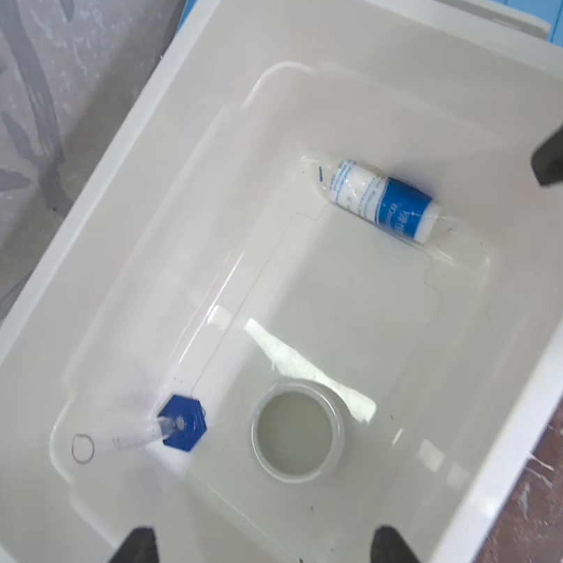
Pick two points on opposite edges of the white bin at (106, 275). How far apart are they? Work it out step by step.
True size: about 23.5 cm
Opposite edges: (69, 216), (523, 466)
Apparent size = sqrt((523 - 69)^2 + (466 - 216)^2) = 518 px
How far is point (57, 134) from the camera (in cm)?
43.1
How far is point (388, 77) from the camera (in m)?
0.270
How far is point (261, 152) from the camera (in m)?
0.358
